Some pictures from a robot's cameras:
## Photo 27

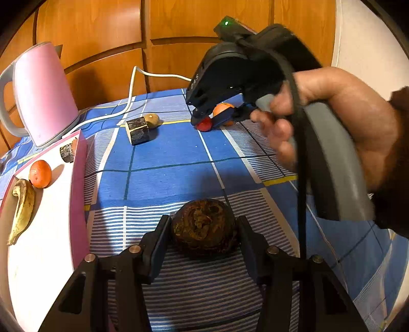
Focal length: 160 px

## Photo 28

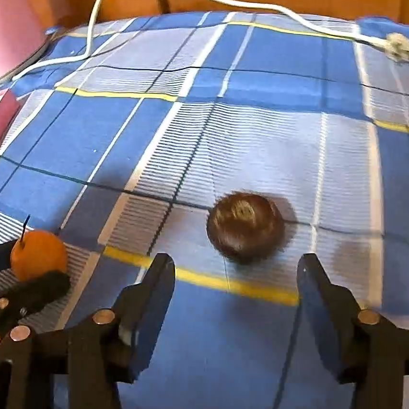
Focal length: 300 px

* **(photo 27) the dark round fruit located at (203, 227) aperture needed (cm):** 4.5
